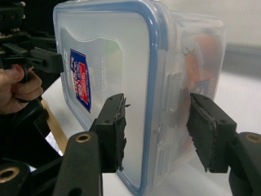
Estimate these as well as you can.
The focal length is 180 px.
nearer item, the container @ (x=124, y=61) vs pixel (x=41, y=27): The container @ (x=124, y=61)
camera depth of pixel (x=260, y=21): 23 cm
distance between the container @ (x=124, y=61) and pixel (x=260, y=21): 23 cm
